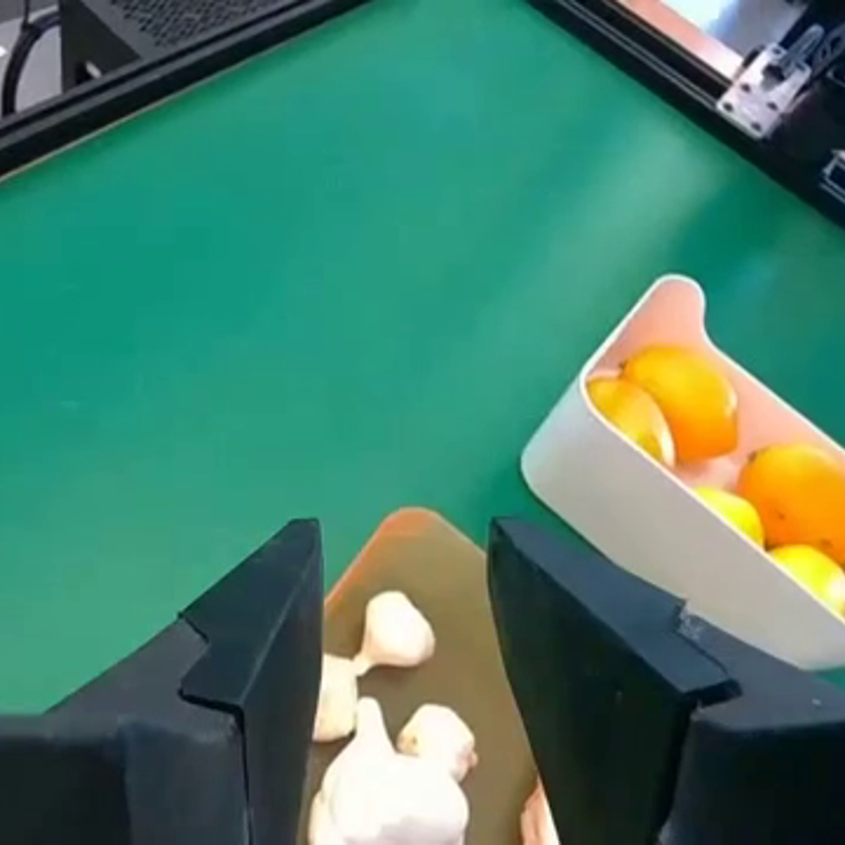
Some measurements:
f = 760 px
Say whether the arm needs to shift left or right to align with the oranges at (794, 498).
right

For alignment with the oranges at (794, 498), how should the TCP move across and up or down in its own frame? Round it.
24 cm right and 12 cm down

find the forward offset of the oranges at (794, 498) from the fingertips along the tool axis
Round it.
approx. 28 cm

